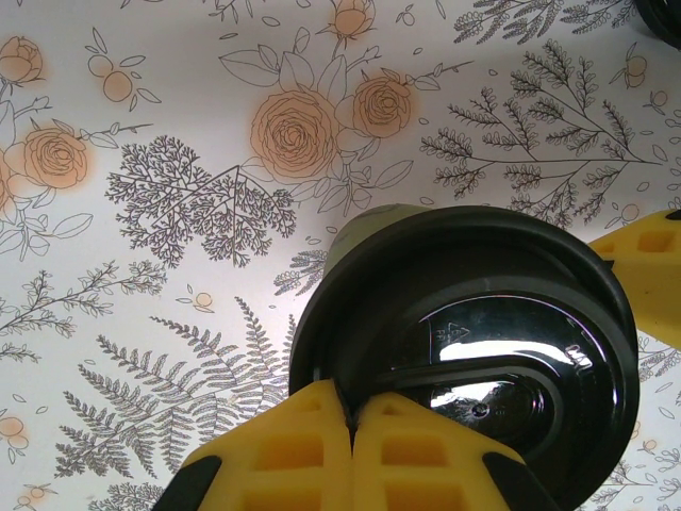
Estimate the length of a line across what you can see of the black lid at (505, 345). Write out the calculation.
Actual size: about 7.7 cm
Opposite edges: (331, 270), (636, 401)
Size in the image = sqrt((636 - 331)^2 + (401 - 270)^2) = 332 px
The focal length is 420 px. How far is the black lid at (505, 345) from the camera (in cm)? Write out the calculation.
Depth = focal length * actual size / size in the image = 420 * 7.7 / 332 = 9.7 cm
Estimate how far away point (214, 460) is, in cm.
6.3
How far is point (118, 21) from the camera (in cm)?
17.0
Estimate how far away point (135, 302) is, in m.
0.20
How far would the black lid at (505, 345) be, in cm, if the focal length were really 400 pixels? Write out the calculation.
Depth = focal length * actual size / size in the image = 400 * 7.7 / 332 = 9.3 cm
